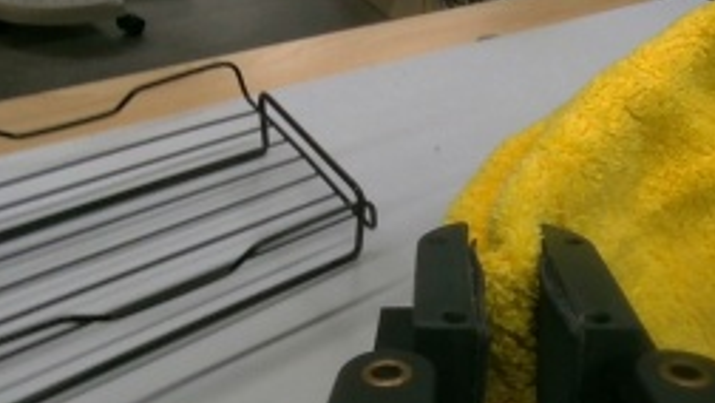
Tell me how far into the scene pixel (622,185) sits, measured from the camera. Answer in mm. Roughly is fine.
126
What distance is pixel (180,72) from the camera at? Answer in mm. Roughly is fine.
491
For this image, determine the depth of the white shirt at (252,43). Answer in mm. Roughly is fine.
White shirt not found
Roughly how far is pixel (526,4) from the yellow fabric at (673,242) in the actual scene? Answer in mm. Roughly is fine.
549
